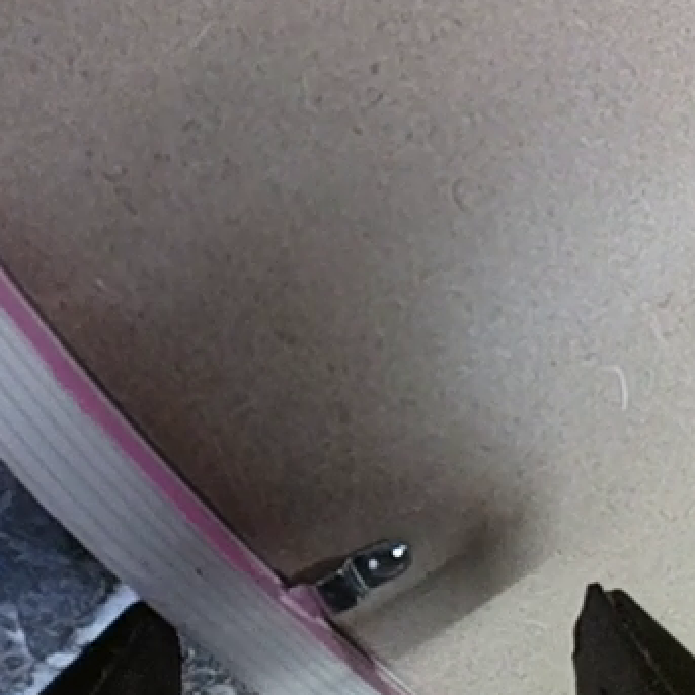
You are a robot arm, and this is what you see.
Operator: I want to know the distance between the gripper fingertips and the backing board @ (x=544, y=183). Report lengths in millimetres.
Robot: 70 millimetres
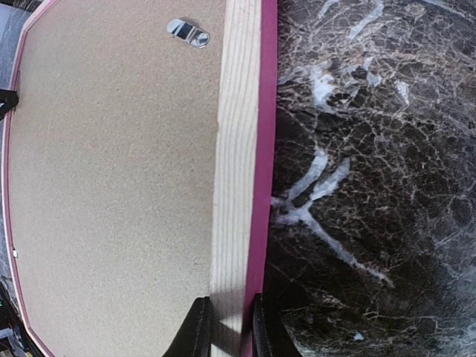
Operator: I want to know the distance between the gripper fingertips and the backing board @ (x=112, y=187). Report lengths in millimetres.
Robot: 93 millimetres
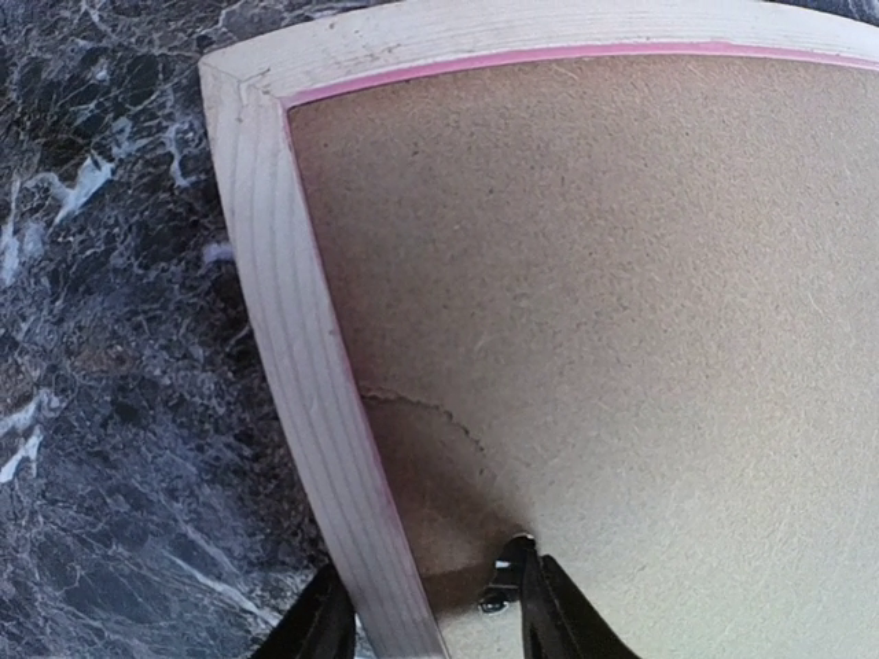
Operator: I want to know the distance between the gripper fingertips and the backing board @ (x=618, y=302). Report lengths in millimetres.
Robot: 72 millimetres
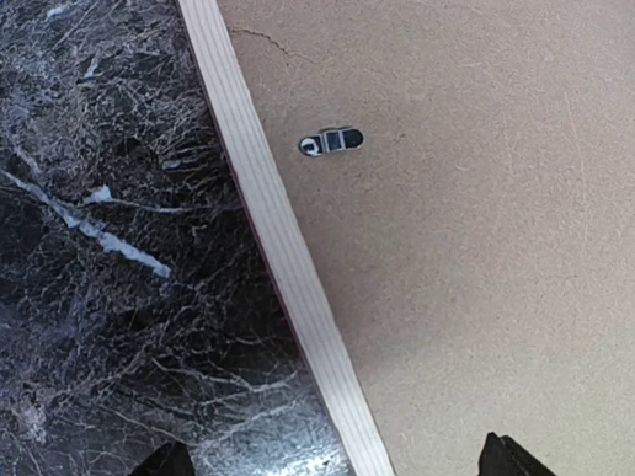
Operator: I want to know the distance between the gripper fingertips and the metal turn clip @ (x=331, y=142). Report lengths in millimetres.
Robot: 112 millimetres
